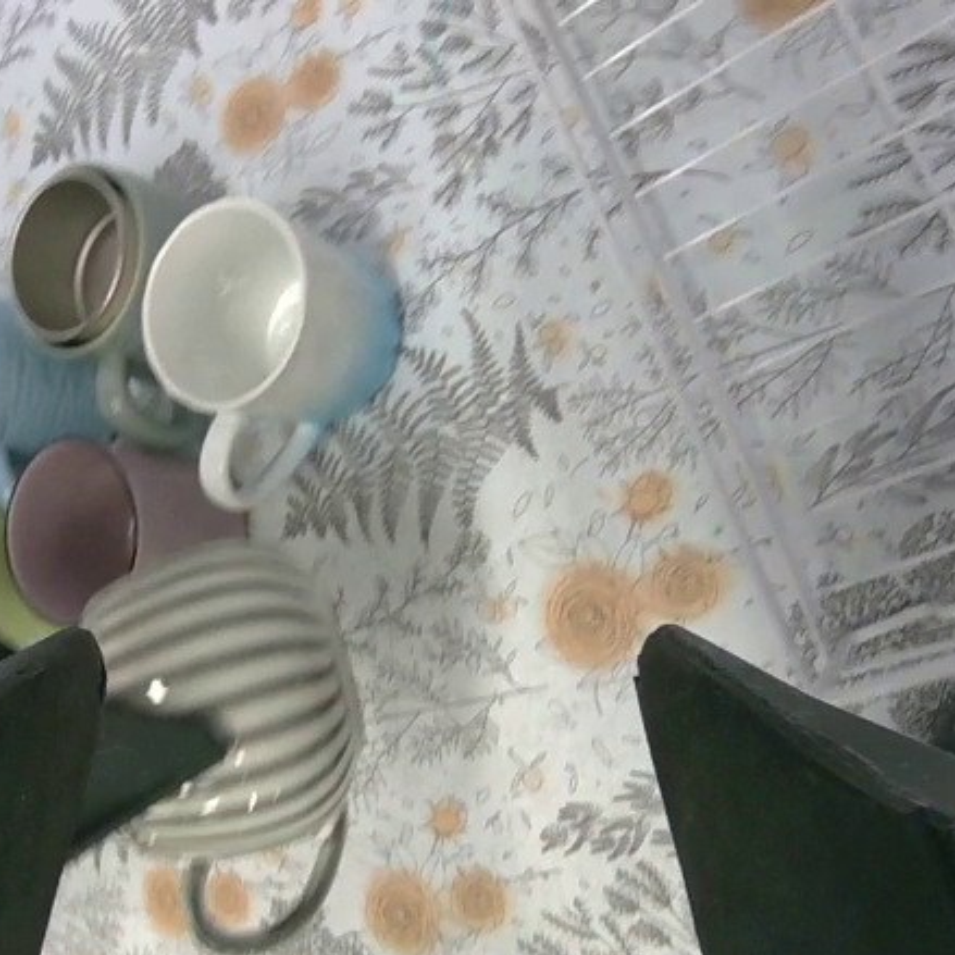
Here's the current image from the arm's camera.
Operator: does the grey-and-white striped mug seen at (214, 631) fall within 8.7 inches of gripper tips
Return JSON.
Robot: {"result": true}
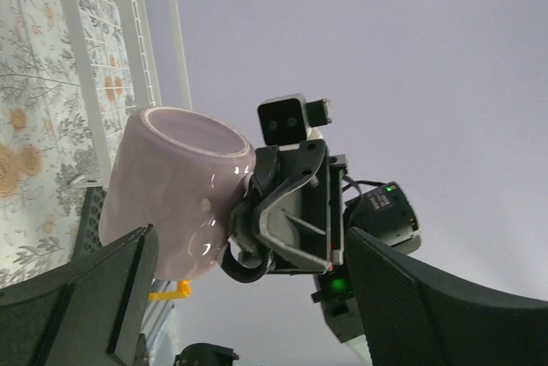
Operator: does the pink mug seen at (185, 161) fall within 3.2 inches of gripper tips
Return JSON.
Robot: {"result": true}
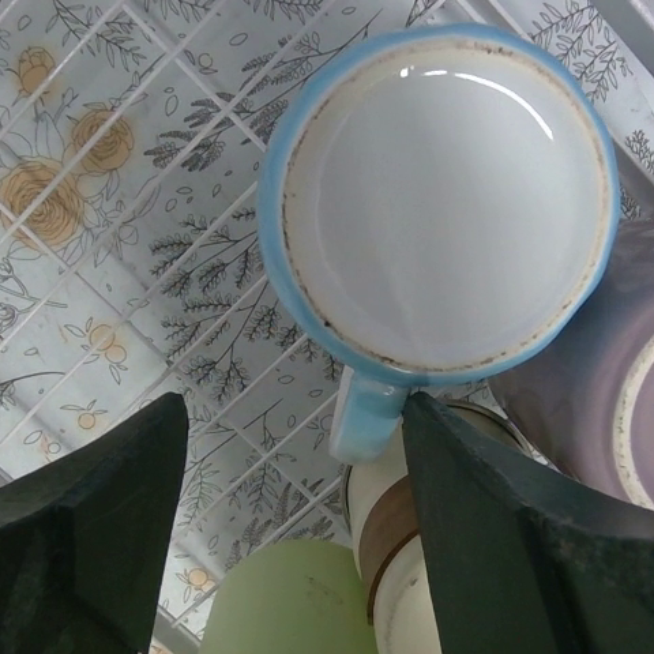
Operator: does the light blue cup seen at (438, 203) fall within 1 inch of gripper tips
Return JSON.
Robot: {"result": false}
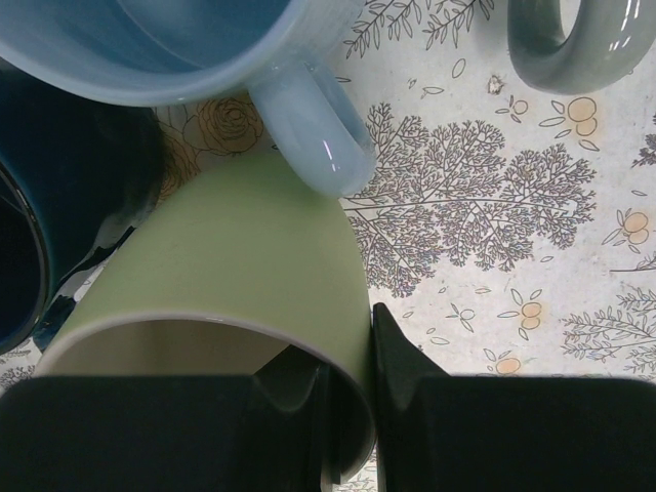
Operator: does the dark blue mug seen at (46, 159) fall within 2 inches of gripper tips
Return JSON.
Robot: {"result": false}
